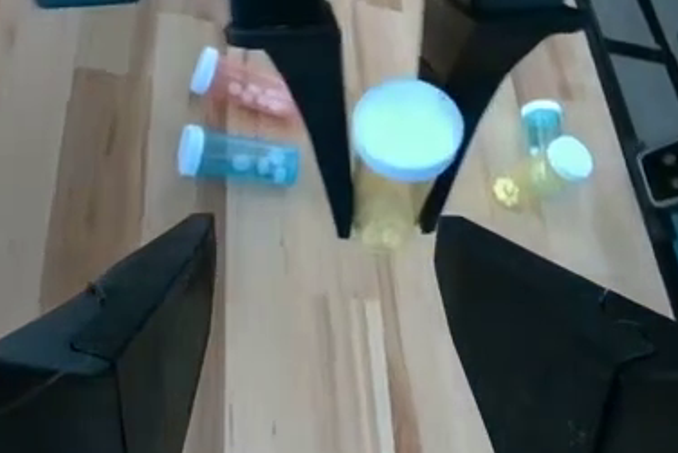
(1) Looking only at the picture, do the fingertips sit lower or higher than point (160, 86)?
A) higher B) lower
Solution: B
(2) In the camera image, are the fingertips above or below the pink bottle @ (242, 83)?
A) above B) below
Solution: B
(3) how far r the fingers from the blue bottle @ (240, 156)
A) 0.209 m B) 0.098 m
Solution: A
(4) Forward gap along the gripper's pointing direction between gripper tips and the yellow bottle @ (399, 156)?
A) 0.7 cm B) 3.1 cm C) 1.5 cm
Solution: B
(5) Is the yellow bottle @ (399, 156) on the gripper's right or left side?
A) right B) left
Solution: A
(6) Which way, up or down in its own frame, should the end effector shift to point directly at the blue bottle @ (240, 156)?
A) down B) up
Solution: A
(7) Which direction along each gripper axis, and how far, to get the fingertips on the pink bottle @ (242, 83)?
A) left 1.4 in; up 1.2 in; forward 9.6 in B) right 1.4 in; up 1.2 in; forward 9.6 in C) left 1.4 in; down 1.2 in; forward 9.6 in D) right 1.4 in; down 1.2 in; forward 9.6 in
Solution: C
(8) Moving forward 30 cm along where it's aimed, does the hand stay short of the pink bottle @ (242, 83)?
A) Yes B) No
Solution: B
